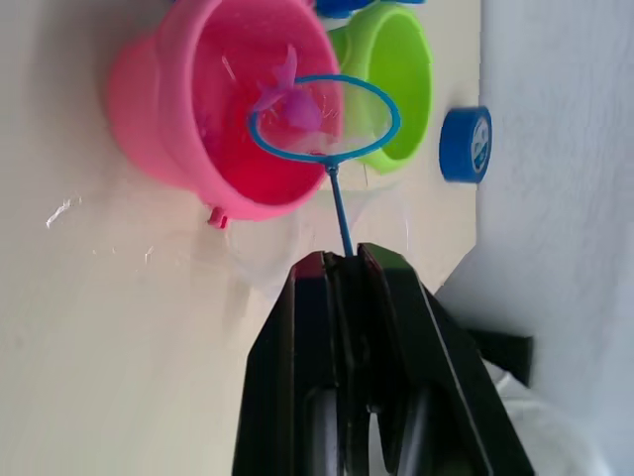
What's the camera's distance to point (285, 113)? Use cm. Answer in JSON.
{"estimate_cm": 20.1}
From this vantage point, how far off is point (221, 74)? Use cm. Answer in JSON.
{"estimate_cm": 22.6}
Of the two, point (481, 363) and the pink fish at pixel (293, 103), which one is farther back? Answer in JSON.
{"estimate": "pink fish at pixel (293, 103)"}
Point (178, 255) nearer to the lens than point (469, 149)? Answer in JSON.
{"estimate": true}
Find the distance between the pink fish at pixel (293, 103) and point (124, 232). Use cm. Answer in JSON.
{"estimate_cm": 12.9}
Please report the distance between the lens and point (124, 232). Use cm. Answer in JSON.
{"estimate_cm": 23.5}
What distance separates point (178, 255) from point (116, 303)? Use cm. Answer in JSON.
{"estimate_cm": 5.0}
